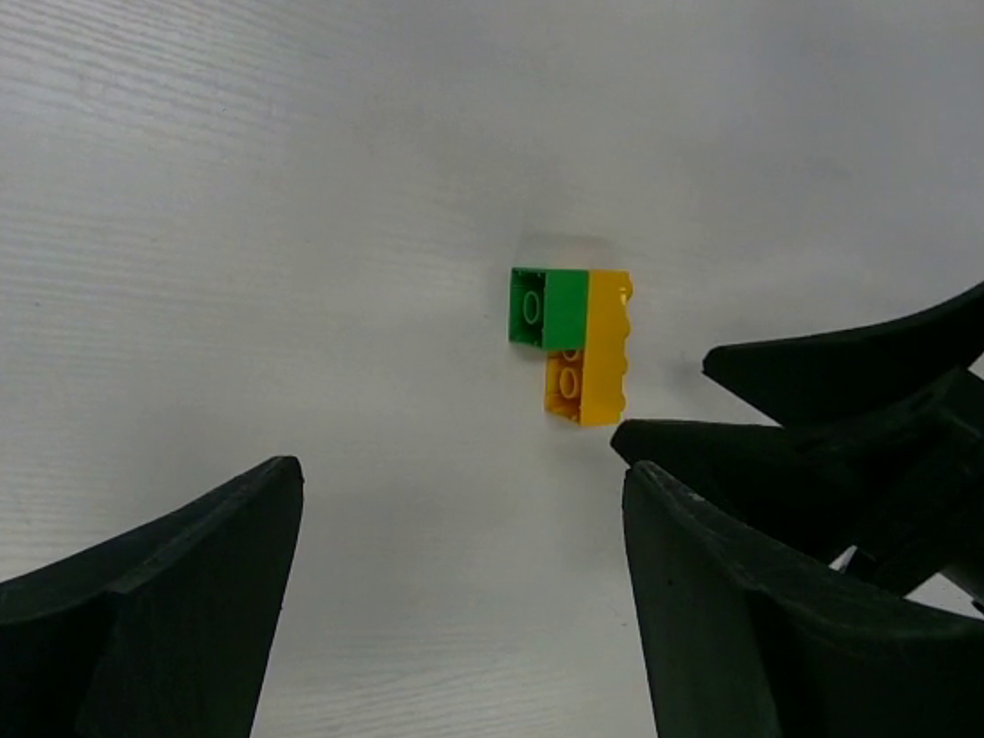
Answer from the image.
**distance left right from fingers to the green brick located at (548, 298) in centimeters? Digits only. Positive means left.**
-3.0

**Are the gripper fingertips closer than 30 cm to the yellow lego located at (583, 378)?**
yep

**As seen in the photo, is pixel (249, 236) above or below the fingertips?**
above

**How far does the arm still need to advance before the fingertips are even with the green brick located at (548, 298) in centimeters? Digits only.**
11.7

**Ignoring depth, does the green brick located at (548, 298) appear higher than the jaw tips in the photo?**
yep

